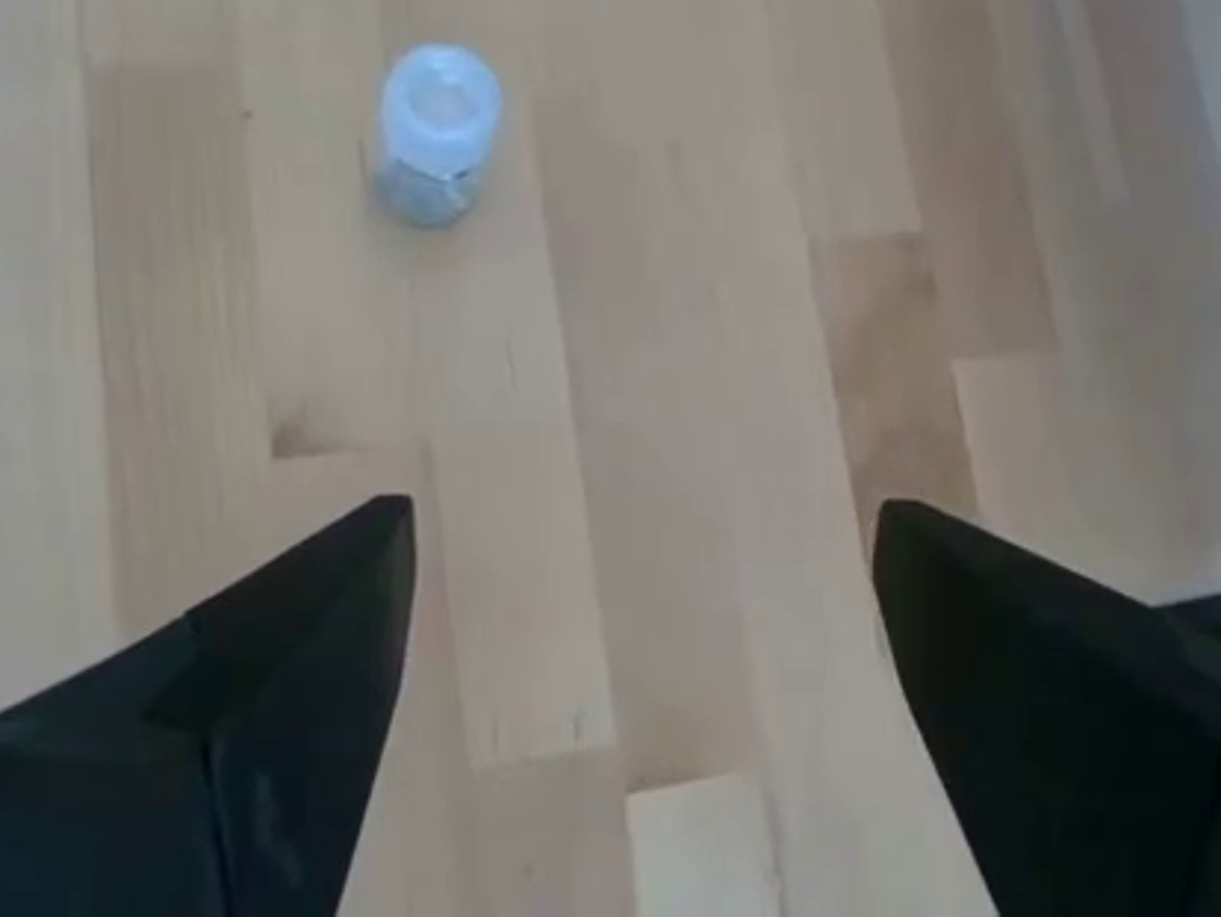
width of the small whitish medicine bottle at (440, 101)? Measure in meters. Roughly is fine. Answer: 0.03 m
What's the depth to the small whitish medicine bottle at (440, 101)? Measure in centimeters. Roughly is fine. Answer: 26 cm
